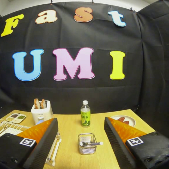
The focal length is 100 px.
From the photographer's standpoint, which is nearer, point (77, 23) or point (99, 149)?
point (99, 149)

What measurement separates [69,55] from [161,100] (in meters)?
0.971

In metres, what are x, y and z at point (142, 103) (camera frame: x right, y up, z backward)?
(0.642, -0.244, -0.891)

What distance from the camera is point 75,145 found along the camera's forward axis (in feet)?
1.273

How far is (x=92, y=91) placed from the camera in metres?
0.811

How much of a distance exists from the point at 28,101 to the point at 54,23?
0.847 meters

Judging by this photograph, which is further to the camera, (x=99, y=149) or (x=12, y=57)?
(x=12, y=57)

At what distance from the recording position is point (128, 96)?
2.883 feet

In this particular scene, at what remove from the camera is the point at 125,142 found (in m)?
0.072

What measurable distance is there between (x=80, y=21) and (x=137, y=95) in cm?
103.0

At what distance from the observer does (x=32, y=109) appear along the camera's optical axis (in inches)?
20.06

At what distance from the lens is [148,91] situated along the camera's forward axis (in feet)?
2.720

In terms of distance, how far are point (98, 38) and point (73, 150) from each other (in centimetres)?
93.4

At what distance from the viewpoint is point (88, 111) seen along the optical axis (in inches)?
20.86

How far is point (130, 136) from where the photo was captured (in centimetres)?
8.0

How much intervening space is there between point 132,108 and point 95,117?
1.642ft

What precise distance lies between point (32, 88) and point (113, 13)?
47.44 inches

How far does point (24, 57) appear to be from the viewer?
2.227 feet

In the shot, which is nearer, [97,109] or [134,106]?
[97,109]

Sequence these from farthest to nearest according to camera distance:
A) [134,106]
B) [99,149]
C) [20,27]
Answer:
1. [134,106]
2. [20,27]
3. [99,149]

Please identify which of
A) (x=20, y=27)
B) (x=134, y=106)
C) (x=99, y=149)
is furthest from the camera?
(x=134, y=106)

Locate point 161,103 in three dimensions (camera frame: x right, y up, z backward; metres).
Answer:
(0.739, -0.221, -0.674)

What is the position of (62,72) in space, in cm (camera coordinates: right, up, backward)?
(-17.5, 10.5, -74.9)
